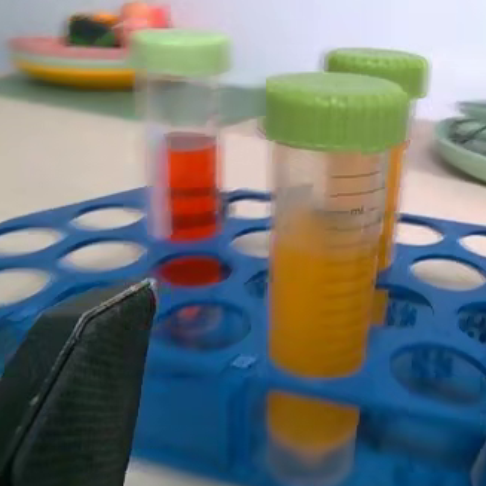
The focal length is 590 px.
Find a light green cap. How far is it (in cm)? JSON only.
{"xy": [318, 110], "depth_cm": 13.3}
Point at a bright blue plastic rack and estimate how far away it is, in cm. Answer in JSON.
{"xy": [430, 406], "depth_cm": 15.6}
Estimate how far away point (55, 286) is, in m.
0.19
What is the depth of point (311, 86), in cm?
13.8
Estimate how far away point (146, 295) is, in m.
0.10
